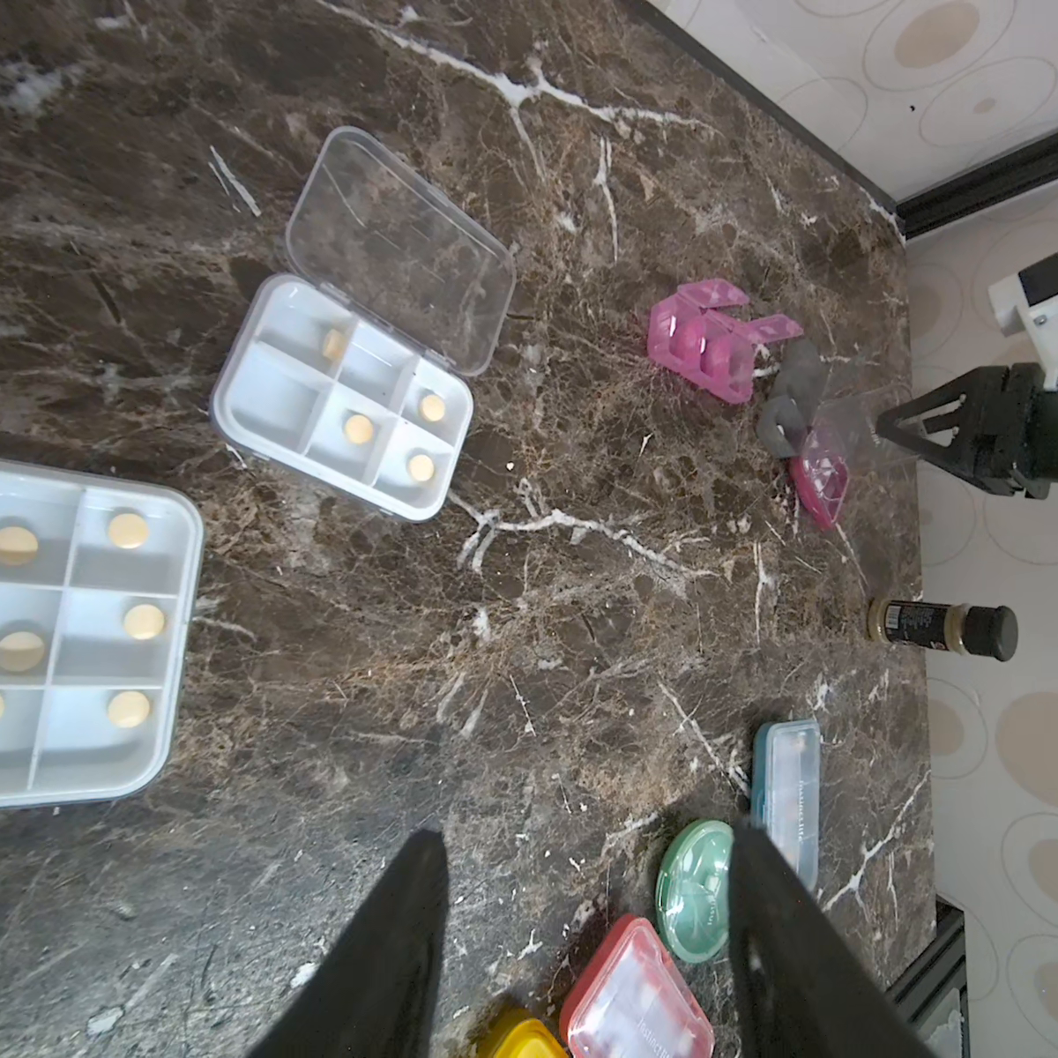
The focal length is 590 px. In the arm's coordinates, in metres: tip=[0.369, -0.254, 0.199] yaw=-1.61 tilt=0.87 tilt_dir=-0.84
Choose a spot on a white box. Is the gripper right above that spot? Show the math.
White box: at (343, 403)
Going straight down, the gripper lands at: (282, 703)
Gap right in the image ≈ 0.015 m
Gap up in the image ≈ 0.114 m
Image right, in the arm's axes = (cos(yaw), sin(yaw)) = (cos(-1.61), sin(-1.61)) = (-0.039, -0.999)
Image up, in the arm's axes = (-sin(yaw), cos(yaw)) = (0.999, -0.039)
Move = gap right × image right + gap up × image up = 0.015 × (-0.039, -0.999) + 0.114 × (0.999, -0.039) = (0.113, -0.019) m
New position = tip + move = (0.369, -0.254) + (0.113, -0.019) = (0.482, -0.273) m
Length of the move = √(0.113² + (-0.019)²) = 0.115 m
Lined up (within 0.02 m)? 0.115 ≥ 0.02, so no
